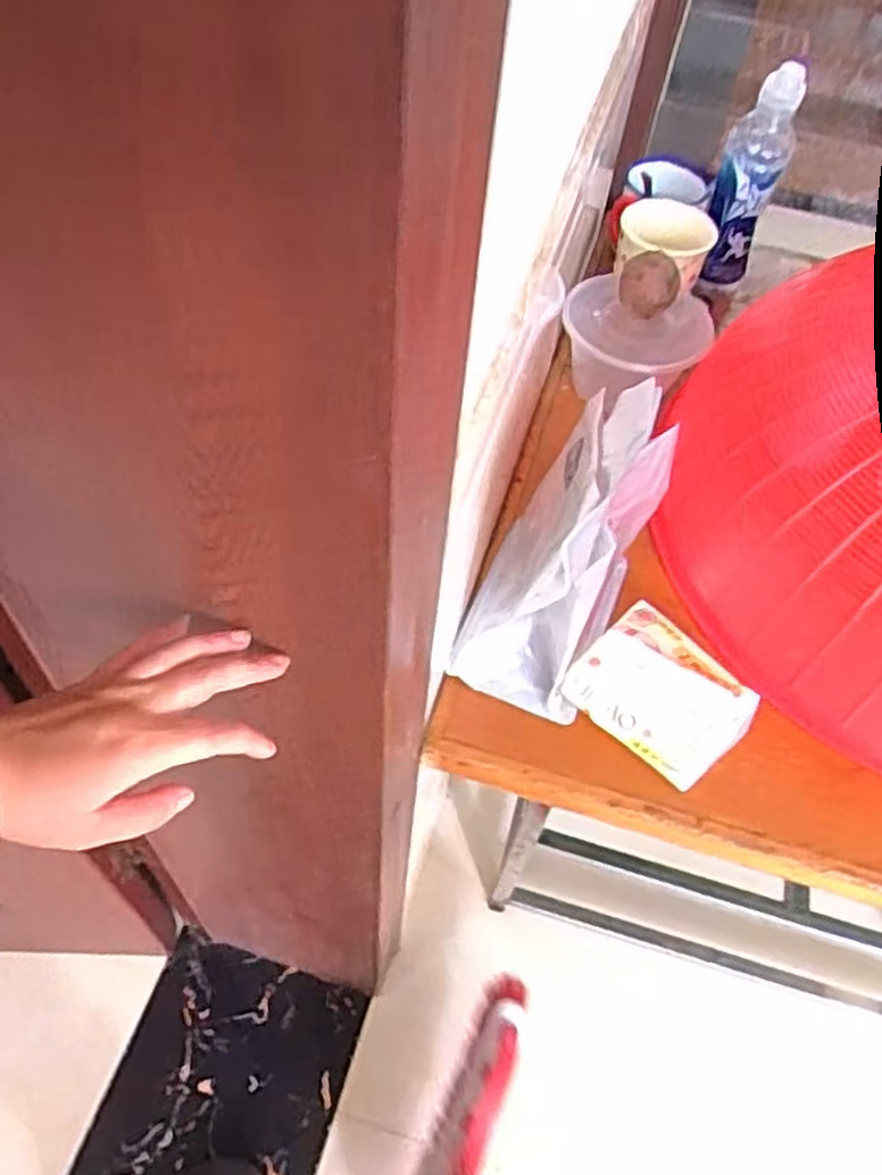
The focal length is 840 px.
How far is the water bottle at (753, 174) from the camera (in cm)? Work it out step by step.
Edges: (795, 60), (706, 286)
Physical size ≈ 25.8 cm
Size in the image = √((795 - 706)² + (286 - 60)²) = 243 px
Depth = focal length × physical size / size in the image = 840 × 25.8 / 243 = 89.2 cm
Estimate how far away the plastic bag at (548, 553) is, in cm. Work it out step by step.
Edges: (648, 379), (517, 708)
Physical size ≈ 27.2 cm
Size in the image = √((648 - 517)² + (708 - 379)²) = 354 px
Depth = focal length × physical size / size in the image = 840 × 27.2 / 354 = 64.5 cm
